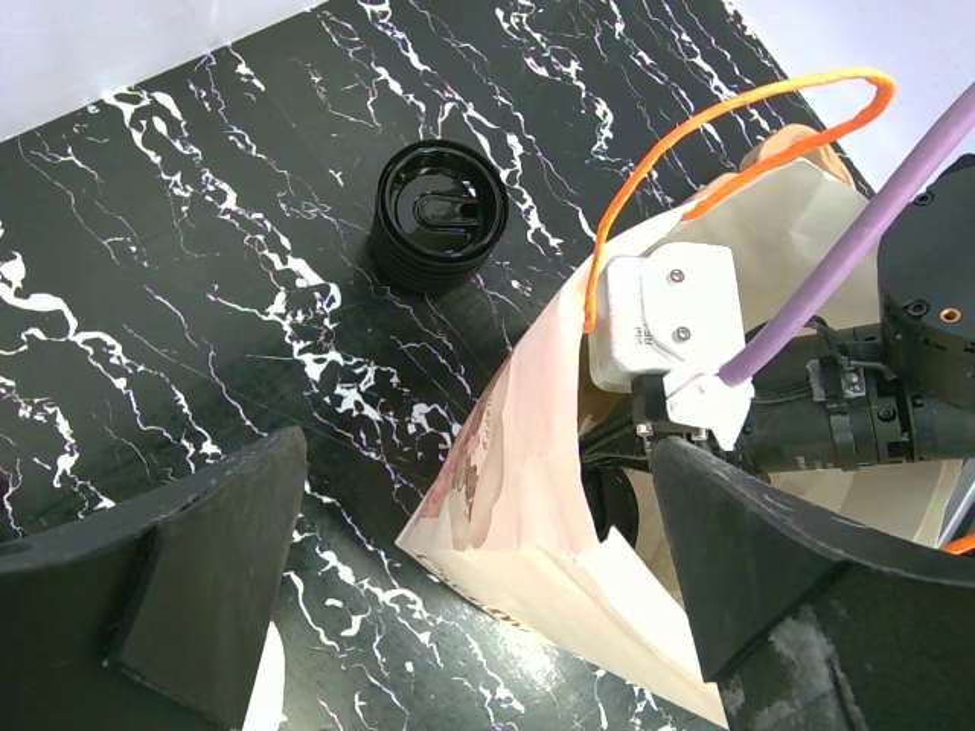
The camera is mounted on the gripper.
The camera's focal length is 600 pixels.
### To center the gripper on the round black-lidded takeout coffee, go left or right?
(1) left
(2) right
1

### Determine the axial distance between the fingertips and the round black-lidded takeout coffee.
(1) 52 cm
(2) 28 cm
2

